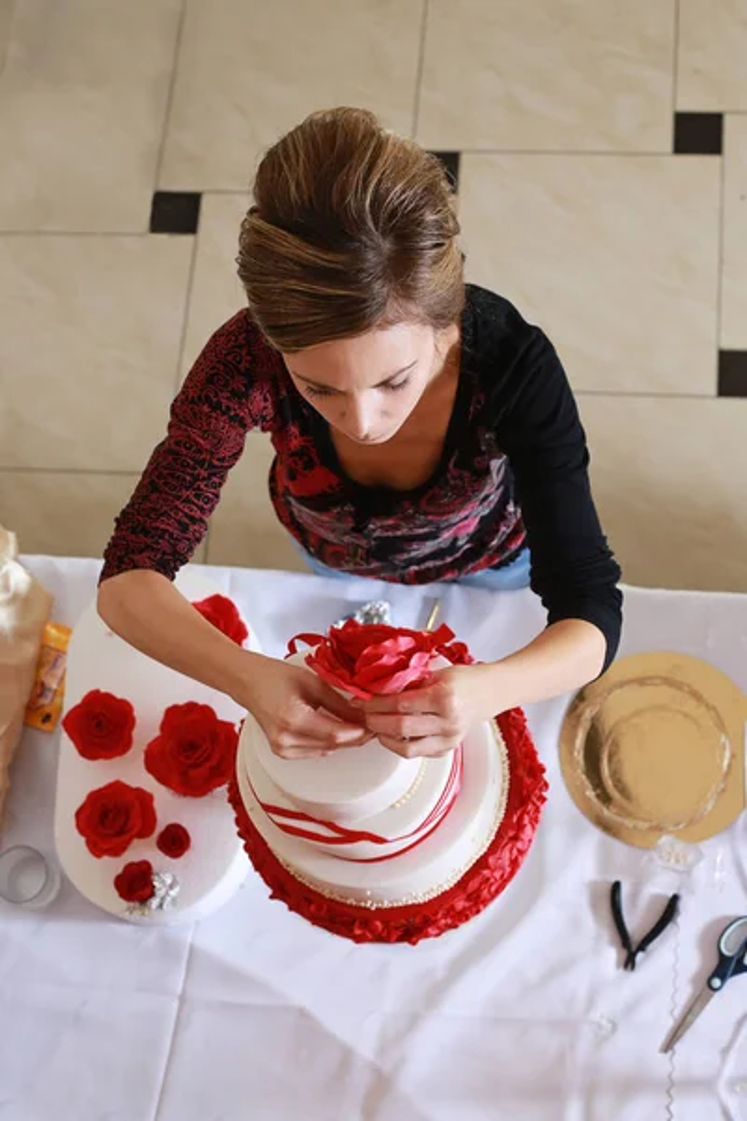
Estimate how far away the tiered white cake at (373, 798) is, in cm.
91.4
